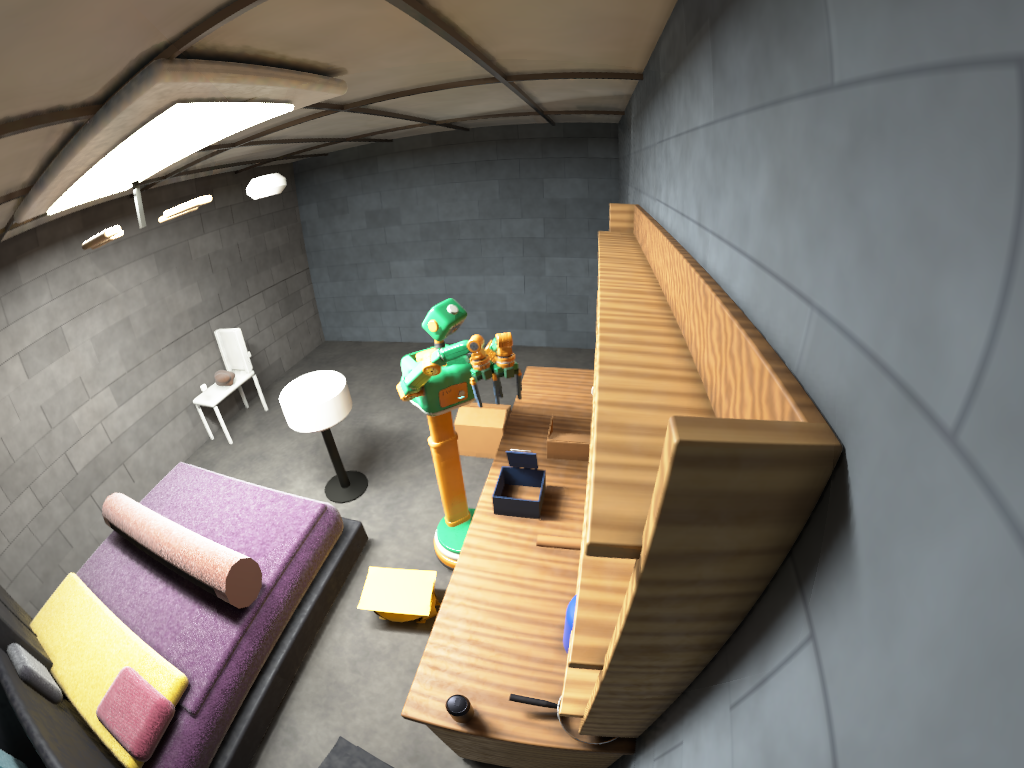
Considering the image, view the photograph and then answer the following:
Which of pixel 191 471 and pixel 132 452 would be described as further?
pixel 132 452

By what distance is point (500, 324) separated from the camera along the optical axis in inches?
194.17

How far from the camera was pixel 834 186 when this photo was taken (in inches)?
10.43

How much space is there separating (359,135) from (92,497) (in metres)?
3.955

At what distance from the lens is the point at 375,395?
13.587ft

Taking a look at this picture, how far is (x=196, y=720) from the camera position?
3.154 feet

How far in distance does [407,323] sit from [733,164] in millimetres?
4960

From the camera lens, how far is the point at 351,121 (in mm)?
2352

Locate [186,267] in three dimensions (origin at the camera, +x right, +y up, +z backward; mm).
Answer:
(-3185, 1140, -3054)

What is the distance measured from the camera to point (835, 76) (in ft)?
0.699

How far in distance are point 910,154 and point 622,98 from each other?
265.0cm

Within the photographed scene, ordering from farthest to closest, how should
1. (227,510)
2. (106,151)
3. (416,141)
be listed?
(416,141), (227,510), (106,151)

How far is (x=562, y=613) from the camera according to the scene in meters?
1.169

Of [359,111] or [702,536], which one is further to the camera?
[359,111]

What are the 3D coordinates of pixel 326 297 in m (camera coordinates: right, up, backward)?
(-2.550, 1.189, -5.211)

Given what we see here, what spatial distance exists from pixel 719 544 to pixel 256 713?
2.162 metres

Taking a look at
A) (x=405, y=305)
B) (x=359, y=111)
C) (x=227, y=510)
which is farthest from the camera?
(x=405, y=305)

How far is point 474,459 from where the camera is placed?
3.205m

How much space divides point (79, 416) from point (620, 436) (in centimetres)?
390.6

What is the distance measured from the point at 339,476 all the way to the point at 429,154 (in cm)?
346.8

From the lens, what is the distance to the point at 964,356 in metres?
0.133

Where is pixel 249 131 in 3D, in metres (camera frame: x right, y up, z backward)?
(-1.559, 1.499, -1.784)

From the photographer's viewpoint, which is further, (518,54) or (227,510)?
(227,510)
